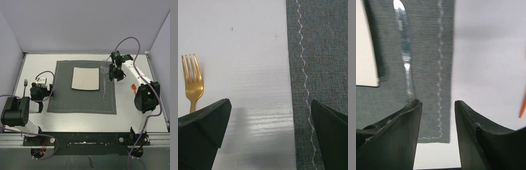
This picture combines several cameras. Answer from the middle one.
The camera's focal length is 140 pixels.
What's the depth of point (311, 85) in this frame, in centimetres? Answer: 18.9 centimetres.
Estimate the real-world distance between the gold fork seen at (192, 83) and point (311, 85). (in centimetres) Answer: 16.9 centimetres.
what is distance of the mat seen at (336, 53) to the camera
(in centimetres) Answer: 20.0 centimetres.
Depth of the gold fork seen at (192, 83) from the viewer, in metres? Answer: 0.206 metres.
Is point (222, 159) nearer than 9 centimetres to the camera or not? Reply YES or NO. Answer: NO.
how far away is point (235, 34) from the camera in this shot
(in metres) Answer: 0.234 metres.
